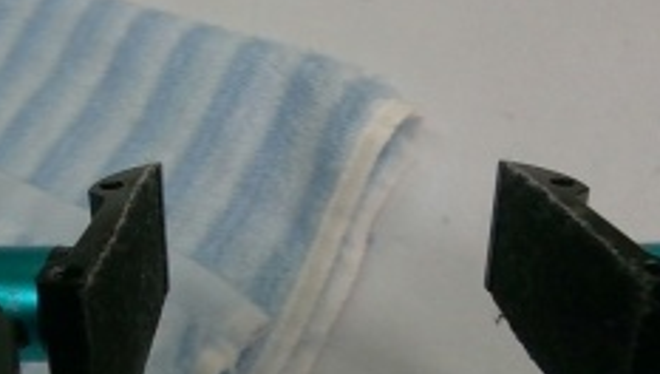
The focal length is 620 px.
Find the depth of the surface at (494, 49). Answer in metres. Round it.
0.19 metres
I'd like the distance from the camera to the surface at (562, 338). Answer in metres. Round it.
0.08 metres
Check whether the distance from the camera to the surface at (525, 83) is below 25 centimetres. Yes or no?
yes
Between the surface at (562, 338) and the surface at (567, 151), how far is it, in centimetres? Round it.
10 centimetres
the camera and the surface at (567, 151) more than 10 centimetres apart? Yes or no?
yes
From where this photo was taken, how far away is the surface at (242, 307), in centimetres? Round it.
15 centimetres
